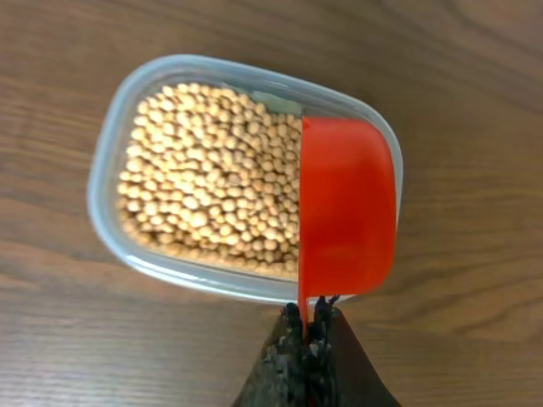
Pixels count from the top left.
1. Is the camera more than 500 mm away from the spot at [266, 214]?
No
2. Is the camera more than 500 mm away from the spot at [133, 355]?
No
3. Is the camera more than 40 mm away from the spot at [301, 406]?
Yes
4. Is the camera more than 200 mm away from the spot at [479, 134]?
Yes
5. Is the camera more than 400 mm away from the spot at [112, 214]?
No
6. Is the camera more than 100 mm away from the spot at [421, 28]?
Yes
